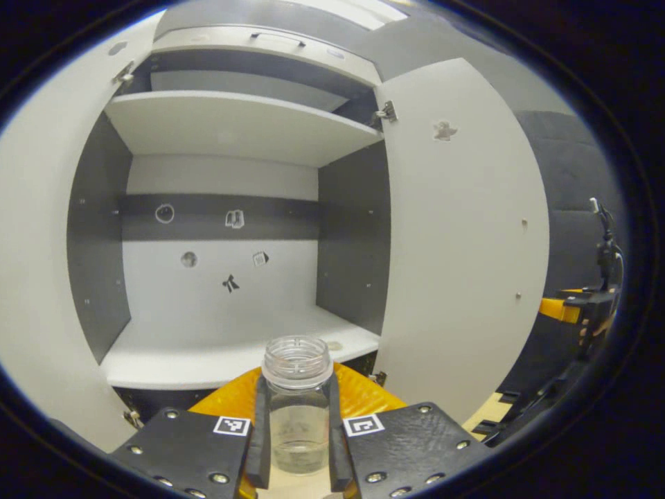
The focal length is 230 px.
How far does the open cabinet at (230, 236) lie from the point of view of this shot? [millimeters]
490 millimeters
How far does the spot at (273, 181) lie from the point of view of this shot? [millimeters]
555 millimeters
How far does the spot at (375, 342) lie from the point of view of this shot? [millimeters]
398 millimeters
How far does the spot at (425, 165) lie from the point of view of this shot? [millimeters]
325 millimeters
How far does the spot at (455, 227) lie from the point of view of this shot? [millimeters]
289 millimeters
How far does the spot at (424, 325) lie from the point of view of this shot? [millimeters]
316 millimeters
